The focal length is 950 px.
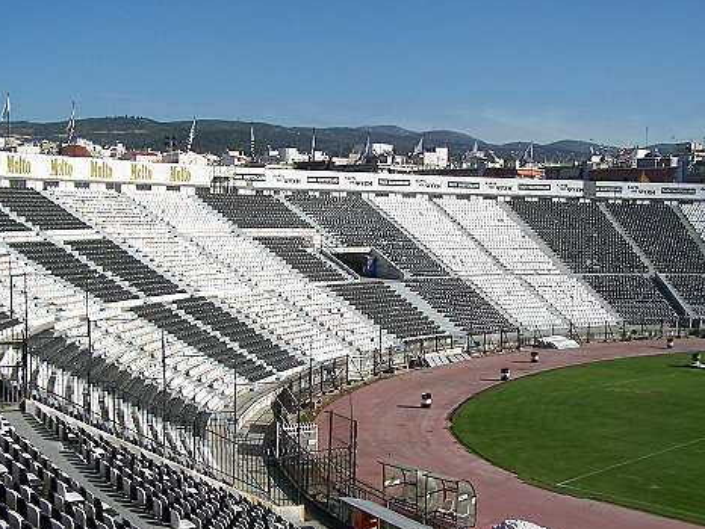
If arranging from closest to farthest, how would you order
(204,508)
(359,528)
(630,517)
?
(204,508), (359,528), (630,517)

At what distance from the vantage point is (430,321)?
209 ft

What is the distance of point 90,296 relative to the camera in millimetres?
45122

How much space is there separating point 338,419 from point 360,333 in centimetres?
1622

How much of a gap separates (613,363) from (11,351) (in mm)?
37671

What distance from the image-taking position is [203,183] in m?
73.3

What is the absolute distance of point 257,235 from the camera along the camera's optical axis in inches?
2657

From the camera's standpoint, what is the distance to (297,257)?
6593cm

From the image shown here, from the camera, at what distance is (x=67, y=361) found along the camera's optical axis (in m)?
35.6

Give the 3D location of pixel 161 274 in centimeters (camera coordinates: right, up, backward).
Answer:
(-1069, -55, -5310)

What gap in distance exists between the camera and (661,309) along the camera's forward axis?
7352 cm

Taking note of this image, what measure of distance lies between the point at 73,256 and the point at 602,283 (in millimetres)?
43324

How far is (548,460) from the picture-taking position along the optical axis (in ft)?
114

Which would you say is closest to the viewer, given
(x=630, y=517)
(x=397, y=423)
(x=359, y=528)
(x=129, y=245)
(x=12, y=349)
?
(x=359, y=528)

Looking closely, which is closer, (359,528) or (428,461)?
(359,528)

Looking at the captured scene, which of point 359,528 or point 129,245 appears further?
point 129,245

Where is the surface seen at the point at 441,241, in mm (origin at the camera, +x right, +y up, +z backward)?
(7080, 1872, -76394)

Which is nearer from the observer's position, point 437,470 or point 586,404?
point 437,470

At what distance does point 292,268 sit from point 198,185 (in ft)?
45.2

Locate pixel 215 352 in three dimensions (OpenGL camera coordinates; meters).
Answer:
(-6.64, -4.29, -46.06)

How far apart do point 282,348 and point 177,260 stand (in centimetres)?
975

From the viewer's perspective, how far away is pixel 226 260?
60.0 meters

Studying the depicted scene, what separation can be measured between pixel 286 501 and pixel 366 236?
46.5 meters
